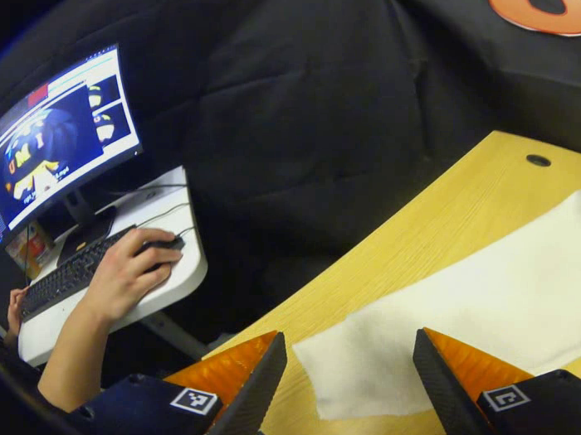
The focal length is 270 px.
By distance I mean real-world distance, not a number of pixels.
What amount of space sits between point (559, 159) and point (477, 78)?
316 millimetres

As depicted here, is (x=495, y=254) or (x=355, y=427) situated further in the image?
(x=495, y=254)

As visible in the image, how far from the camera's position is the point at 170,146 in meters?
0.723

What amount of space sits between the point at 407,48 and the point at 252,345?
79.3 cm

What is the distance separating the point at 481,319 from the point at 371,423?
13.4 cm

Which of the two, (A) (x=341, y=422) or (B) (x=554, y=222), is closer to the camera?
(A) (x=341, y=422)

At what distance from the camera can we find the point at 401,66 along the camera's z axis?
1.872 ft

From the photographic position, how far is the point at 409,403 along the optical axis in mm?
132

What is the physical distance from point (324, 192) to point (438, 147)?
0.400 metres

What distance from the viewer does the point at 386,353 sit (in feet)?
0.564

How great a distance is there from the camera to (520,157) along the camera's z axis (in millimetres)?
371

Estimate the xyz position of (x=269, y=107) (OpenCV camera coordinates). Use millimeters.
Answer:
(-72, -337, 668)

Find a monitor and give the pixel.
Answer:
(57,139)

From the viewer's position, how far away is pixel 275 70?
0.608 metres

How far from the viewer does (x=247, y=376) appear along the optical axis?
0.095 m

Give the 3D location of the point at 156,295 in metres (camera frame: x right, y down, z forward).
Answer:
(-0.180, 0.108, 0.301)

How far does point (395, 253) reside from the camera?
0.869ft

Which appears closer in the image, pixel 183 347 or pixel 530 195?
pixel 530 195
